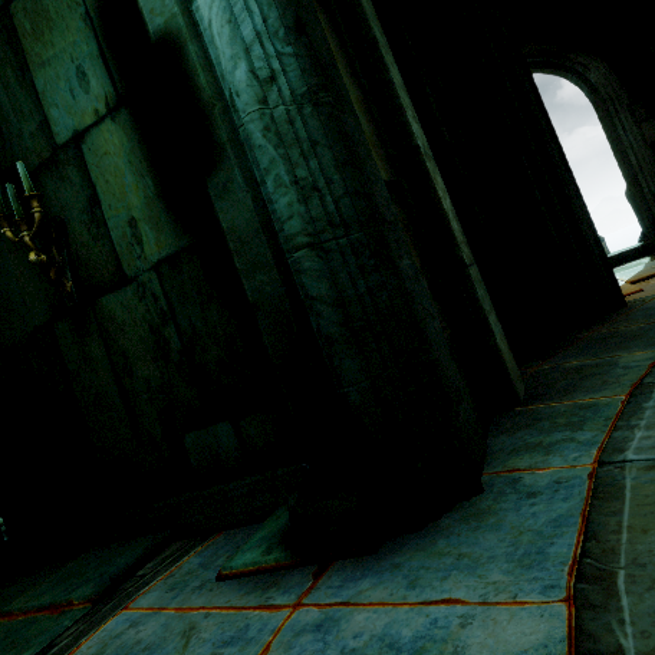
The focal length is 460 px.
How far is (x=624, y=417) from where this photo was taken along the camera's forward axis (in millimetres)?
2036

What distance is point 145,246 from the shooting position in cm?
305

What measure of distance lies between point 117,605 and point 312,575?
1124mm

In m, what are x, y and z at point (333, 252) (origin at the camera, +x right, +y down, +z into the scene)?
(0.03, -0.32, 1.86)

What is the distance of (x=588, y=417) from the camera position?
2.20 m

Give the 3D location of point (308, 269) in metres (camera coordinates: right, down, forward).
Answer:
(-0.07, -0.24, 1.85)

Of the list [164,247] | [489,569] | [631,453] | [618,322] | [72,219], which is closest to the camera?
[489,569]

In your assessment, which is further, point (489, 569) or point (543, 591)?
point (489, 569)

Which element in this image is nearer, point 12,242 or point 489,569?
point 489,569

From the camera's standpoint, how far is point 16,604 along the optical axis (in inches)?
112

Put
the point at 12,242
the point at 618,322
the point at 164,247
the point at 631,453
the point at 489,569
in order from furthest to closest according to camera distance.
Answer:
the point at 618,322 > the point at 12,242 > the point at 164,247 > the point at 631,453 > the point at 489,569

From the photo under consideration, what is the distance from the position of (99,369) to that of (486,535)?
9.16ft

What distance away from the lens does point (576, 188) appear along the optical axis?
427cm

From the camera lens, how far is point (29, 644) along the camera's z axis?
2.35m

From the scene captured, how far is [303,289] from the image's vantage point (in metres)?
1.94

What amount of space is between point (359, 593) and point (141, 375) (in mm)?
2177

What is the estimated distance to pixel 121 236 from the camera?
312 cm

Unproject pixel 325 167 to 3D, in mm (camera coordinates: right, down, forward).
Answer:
(-4, -689, 1907)

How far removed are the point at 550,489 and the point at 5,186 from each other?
13.2 feet

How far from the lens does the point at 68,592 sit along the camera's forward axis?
8.78 feet

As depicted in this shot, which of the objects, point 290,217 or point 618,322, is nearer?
point 290,217

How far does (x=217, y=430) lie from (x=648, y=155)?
968 centimetres

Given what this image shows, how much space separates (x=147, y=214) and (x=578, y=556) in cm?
287
